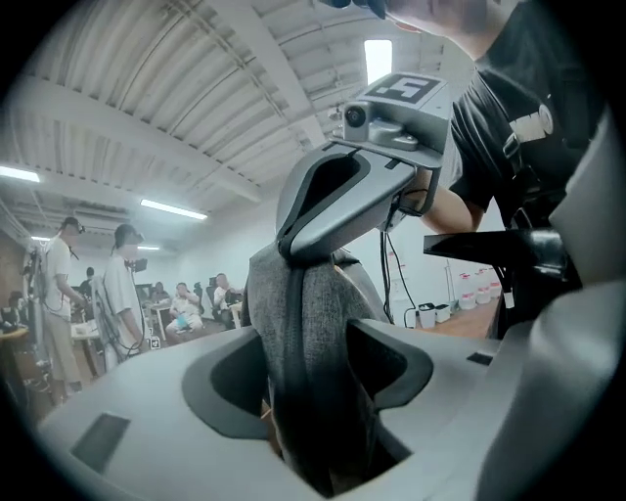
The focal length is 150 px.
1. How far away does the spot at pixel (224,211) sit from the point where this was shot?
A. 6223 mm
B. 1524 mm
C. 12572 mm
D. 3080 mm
D. 3080 mm
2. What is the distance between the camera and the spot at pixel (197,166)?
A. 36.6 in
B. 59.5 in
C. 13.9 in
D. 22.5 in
B. 59.5 in
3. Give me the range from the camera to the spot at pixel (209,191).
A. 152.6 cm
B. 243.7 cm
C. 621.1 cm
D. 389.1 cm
B. 243.7 cm
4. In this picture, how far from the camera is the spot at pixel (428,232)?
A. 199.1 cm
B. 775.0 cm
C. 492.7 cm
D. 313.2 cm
A. 199.1 cm
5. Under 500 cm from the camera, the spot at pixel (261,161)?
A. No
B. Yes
B. Yes
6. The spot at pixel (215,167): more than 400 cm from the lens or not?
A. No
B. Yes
A. No
